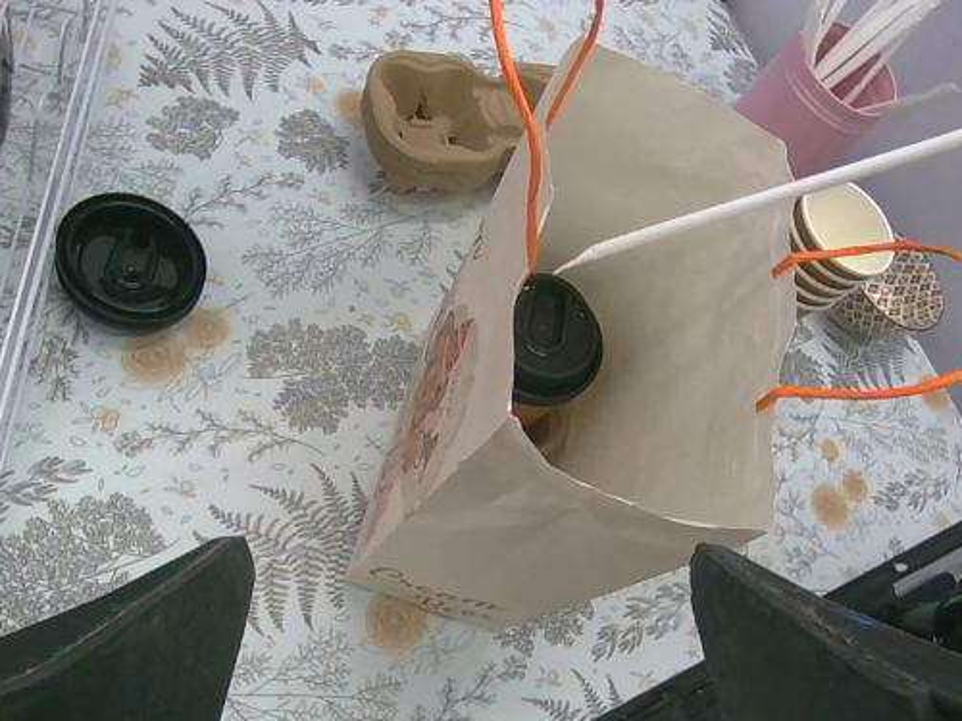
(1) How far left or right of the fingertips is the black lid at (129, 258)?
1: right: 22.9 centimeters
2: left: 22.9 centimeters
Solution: 2
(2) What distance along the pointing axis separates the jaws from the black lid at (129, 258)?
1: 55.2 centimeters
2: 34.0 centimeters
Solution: 2
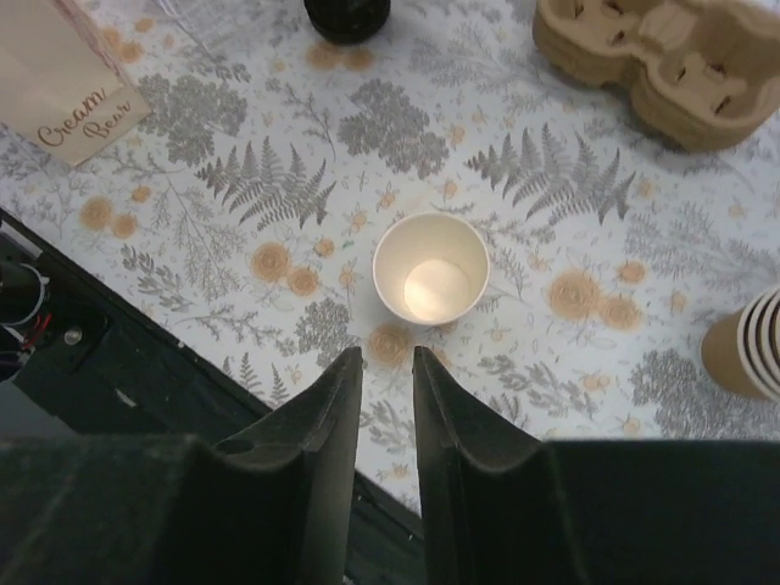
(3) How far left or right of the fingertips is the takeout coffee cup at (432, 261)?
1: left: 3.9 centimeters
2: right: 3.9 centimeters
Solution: 2
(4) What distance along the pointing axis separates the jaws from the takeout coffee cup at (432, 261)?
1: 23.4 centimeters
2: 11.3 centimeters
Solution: 1
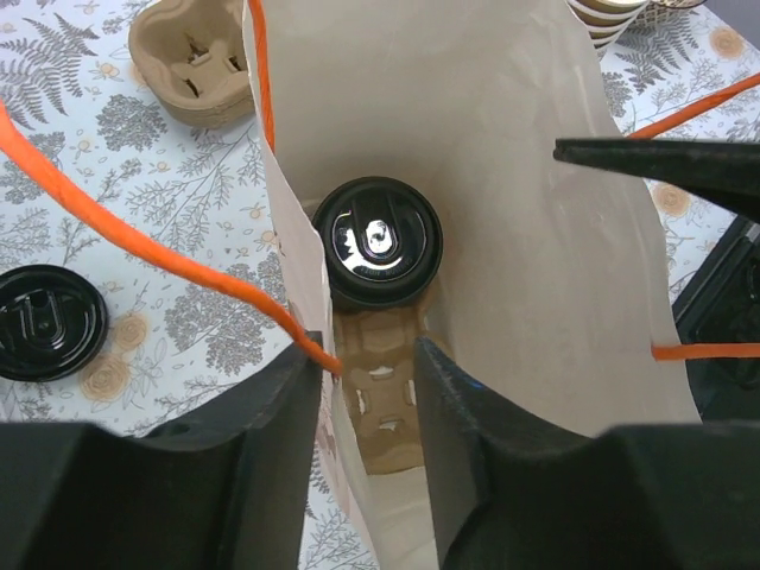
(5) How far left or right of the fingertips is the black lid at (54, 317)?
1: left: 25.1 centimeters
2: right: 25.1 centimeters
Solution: 1
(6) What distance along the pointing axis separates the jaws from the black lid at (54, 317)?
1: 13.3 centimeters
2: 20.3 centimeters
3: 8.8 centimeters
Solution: 1
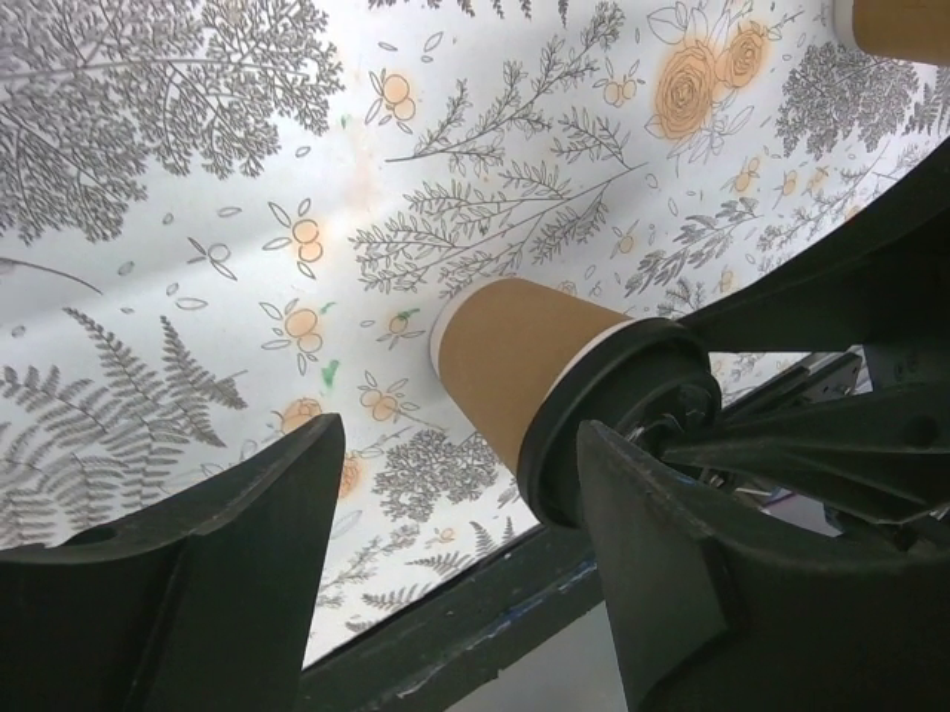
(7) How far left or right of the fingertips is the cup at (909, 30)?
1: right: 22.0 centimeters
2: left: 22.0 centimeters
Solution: 1
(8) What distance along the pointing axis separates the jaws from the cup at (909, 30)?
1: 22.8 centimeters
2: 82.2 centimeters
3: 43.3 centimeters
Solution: 1
